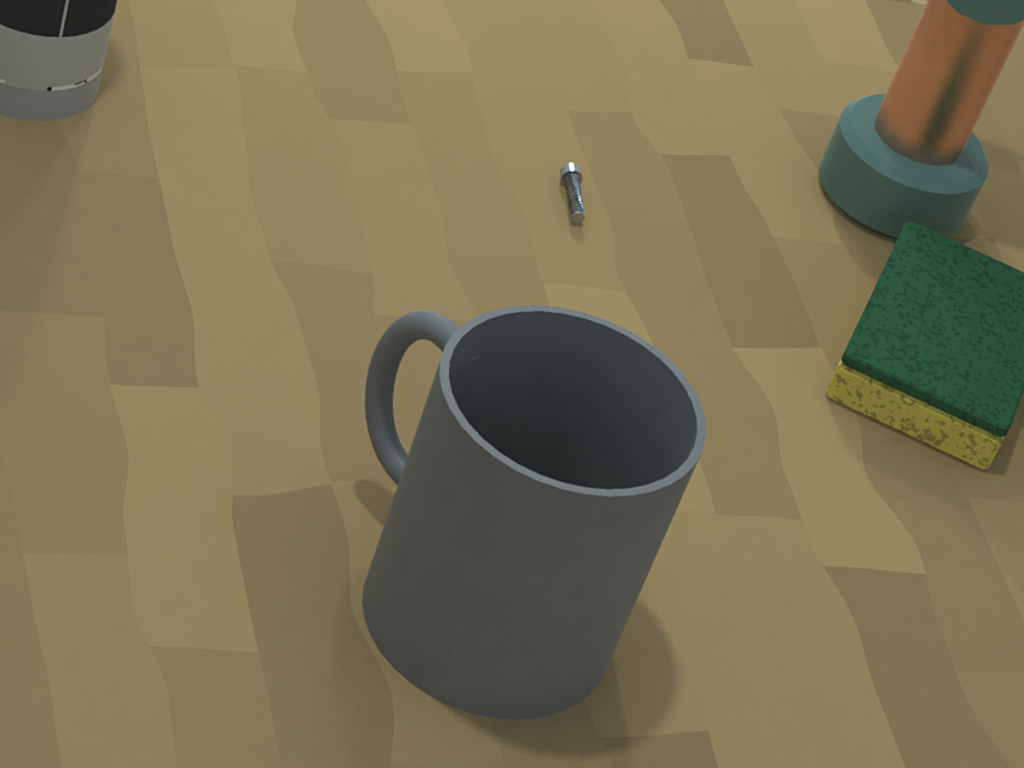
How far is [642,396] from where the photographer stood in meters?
0.862

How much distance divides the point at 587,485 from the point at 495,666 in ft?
0.276

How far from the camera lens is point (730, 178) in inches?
44.70

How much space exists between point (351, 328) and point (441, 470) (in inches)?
7.31

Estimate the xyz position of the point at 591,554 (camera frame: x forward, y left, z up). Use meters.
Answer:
(0.810, -0.025, -0.054)

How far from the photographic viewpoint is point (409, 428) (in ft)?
3.130

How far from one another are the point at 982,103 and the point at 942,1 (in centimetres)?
5.4

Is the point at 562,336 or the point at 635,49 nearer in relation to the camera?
the point at 562,336

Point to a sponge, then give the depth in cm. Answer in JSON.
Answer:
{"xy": [939, 347], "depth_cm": 104.0}

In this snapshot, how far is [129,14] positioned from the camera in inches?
43.43

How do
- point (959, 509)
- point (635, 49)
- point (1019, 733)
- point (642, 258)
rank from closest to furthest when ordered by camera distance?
point (1019, 733)
point (959, 509)
point (642, 258)
point (635, 49)

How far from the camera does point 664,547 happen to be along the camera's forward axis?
3.096 ft

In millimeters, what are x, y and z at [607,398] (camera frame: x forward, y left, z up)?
(872, -32, -5)

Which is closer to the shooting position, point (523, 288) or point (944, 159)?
point (523, 288)

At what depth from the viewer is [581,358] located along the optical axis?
34.11 inches

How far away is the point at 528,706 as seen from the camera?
85.7cm

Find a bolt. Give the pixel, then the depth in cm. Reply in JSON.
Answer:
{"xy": [573, 190], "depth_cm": 108.3}

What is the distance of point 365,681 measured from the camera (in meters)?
0.854

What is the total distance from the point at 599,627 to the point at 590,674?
0.028 metres
